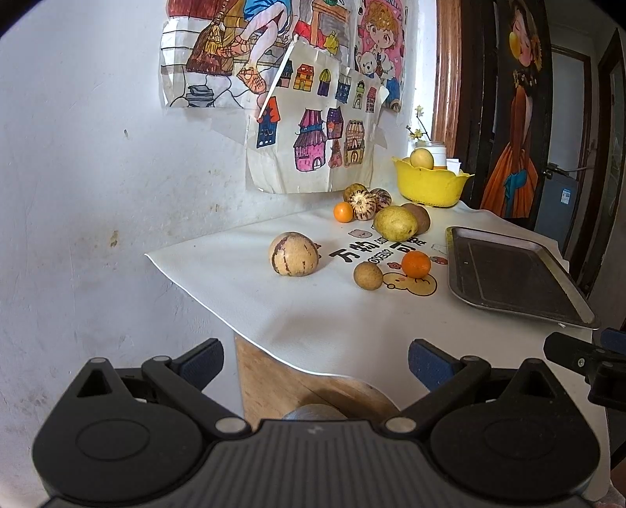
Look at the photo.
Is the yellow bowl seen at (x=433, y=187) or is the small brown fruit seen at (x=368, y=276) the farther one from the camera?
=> The yellow bowl is the more distant one.
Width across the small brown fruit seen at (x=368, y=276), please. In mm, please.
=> 30 mm
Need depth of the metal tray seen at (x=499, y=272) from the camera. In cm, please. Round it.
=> That's 35 cm.
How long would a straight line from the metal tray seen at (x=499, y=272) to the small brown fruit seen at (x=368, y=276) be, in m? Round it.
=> 0.22 m
